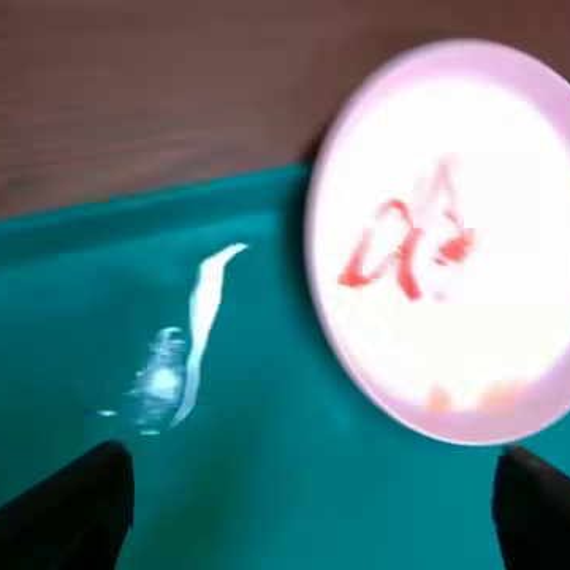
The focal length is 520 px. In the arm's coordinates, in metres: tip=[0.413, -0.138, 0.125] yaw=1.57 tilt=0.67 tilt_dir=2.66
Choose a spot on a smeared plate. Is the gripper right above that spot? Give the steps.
Smeared plate: at (471, 238)
Spot straight below the gripper: (205, 403)
Gap right in the picture ~ 0.132 m
Gap up in the picture ~ 0.082 m
Picture right, in the arm's axes = (cos(yaw), sin(yaw)) = (cos(1.57), sin(1.57)) = (0.001, 1.000)
Picture up, in the arm's axes = (-sin(yaw), cos(yaw)) = (-1.000, 0.001)
Move = gap right * picture right + gap up * picture up = 0.132 * (0.001, 1.000) + 0.082 * (-1.000, 0.001) = (-0.082, 0.132) m
New position = tip + move = (0.413, -0.138) + (-0.082, 0.132) = (0.331, -0.006) m
Length of the move = sqrt((-0.082)**2 + 0.132**2) = 0.155 m
Lined up (within 0.02 m)? 0.155 >= 0.02, so no
